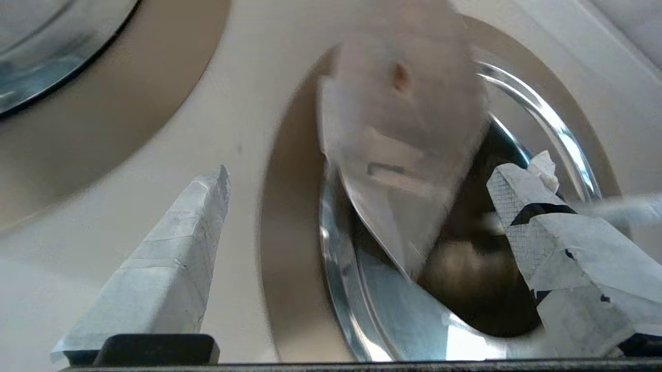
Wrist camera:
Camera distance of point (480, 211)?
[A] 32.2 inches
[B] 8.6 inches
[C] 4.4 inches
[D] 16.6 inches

B

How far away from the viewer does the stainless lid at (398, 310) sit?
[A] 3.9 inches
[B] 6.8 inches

B

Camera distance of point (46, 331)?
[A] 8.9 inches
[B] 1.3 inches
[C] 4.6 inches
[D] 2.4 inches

C

